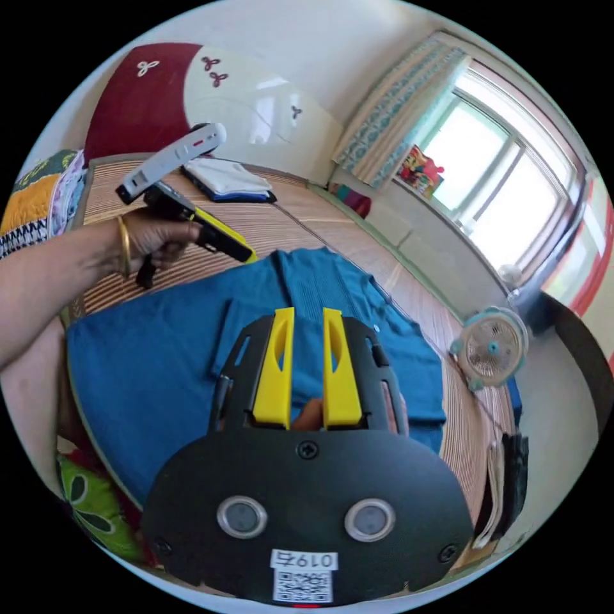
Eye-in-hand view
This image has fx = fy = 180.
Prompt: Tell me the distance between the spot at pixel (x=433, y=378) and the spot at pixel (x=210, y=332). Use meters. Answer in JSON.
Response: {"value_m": 0.78}

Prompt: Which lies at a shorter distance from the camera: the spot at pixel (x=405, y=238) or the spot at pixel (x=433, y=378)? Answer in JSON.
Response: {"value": "spot at pixel (x=433, y=378)"}

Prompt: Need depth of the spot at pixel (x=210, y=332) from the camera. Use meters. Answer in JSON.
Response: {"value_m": 0.38}

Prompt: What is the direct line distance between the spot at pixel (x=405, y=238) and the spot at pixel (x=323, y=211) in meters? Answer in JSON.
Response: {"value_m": 1.33}

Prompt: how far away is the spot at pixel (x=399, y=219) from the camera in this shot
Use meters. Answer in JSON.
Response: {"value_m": 2.15}

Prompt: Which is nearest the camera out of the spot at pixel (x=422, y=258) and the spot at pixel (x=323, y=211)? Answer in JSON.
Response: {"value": "spot at pixel (x=323, y=211)"}

